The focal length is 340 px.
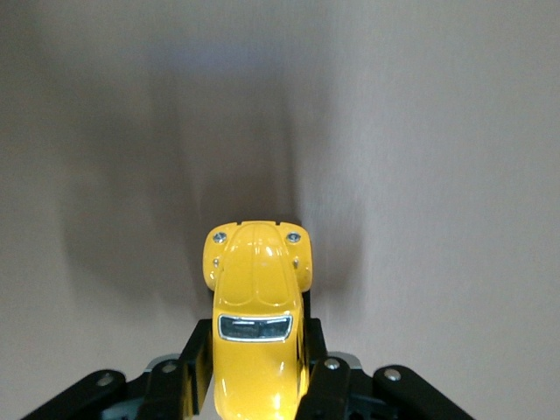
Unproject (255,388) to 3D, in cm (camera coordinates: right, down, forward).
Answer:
(-1.0, 6.6, 12.4)

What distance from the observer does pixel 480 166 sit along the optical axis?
0.15m

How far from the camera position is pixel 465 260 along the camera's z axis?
164mm

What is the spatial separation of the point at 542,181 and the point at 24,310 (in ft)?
0.83

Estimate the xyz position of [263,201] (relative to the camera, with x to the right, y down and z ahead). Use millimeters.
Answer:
(-8, -4, 155)

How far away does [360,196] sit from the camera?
0.15m

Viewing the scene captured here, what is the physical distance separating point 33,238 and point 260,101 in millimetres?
120

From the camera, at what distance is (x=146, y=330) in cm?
16.5

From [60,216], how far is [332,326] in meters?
0.14

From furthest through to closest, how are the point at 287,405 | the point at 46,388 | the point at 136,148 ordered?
the point at 46,388
the point at 136,148
the point at 287,405

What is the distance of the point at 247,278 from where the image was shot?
0.426 feet

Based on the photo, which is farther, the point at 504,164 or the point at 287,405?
the point at 504,164

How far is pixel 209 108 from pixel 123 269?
0.08 metres

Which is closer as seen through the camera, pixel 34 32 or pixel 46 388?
pixel 34 32

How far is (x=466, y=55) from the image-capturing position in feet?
0.47

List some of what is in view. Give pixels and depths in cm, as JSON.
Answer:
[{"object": "car", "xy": [255, 328], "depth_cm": 12.4}]

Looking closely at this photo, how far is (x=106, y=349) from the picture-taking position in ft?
0.55

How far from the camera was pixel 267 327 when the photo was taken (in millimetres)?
125
